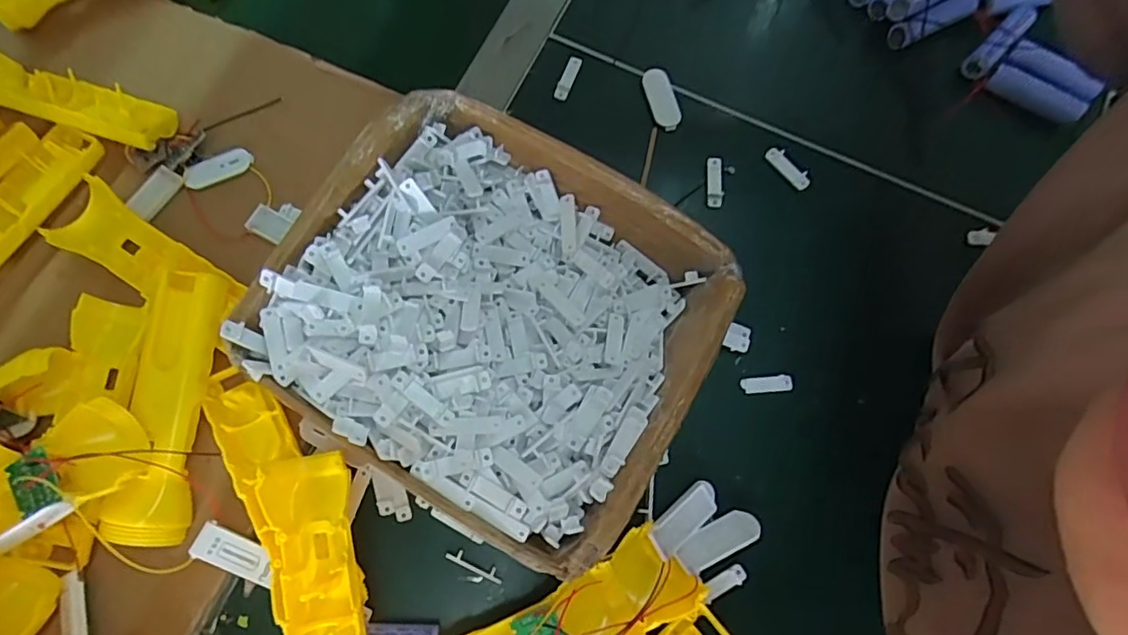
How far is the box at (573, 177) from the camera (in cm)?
33.4
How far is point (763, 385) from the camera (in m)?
0.374
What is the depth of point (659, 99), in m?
0.419
